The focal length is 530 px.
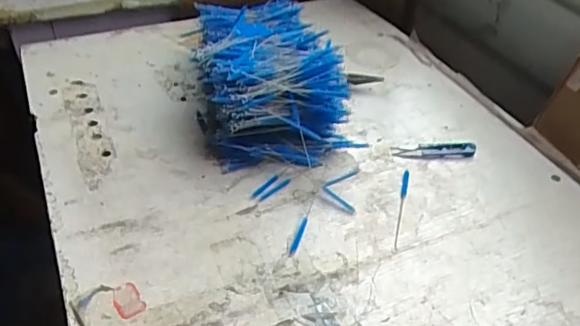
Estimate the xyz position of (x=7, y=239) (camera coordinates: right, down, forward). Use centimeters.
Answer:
(-72.1, 19.5, 134.4)

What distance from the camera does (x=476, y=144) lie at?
27.13 inches

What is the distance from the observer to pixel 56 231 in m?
0.542

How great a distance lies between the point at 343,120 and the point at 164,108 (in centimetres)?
24.6

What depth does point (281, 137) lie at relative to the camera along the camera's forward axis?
622mm

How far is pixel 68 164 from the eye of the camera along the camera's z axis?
2.035 feet

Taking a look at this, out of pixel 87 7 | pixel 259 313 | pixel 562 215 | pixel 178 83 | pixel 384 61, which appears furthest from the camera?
pixel 87 7

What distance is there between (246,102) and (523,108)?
0.715 meters

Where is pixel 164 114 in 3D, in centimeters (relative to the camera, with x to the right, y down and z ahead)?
(-16.6, -6.4, 69.8)

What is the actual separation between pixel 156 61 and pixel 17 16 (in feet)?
0.835

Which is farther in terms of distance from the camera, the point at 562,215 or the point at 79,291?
the point at 562,215

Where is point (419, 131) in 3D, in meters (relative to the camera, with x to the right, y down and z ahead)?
(0.172, -0.041, 0.707)

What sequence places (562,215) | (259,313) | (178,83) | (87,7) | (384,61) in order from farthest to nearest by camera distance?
(87,7)
(384,61)
(178,83)
(562,215)
(259,313)

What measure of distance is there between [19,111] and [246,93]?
839 millimetres

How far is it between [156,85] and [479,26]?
600 mm

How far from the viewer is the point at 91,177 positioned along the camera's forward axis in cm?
60.2

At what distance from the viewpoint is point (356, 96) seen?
0.757 meters

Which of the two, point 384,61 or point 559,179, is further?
point 384,61

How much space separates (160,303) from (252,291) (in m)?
0.084

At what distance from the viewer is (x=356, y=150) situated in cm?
64.7

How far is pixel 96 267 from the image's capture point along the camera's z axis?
1.667ft

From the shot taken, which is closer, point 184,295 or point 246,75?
point 184,295

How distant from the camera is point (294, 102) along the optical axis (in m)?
0.608
